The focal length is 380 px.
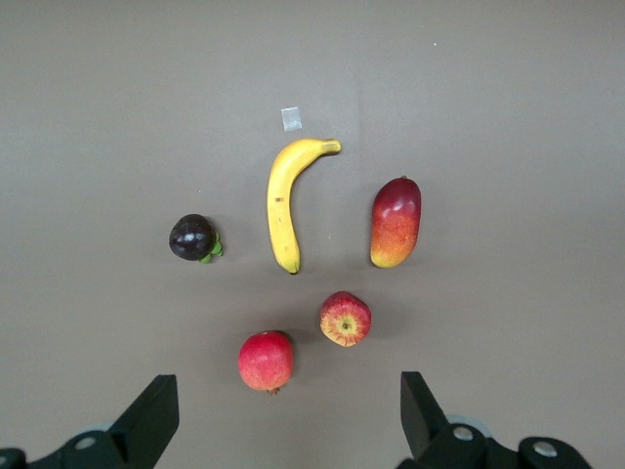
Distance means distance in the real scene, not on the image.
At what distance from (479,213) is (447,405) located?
29.4 centimetres

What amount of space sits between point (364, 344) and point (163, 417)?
45.2cm

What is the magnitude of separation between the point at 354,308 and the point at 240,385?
22.9cm

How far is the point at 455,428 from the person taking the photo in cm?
10.8

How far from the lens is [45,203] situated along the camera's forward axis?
0.537m

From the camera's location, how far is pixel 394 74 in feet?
1.655

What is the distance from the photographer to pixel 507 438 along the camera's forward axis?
1.904 ft

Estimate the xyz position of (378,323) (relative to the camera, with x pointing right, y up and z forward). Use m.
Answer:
(0.092, -0.125, 0.556)

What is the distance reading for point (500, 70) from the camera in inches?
19.74

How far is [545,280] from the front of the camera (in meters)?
0.542

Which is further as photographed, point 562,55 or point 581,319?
point 581,319

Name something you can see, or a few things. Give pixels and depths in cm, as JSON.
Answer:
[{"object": "banana", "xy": [281, 201], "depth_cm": 49.6}]

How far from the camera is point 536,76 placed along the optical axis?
0.502 m

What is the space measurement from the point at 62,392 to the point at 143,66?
1.648ft

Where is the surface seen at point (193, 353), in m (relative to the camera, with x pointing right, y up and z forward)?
(-0.183, -0.172, 0.568)

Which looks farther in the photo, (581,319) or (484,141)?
(581,319)

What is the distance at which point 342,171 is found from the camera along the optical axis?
52.5 centimetres
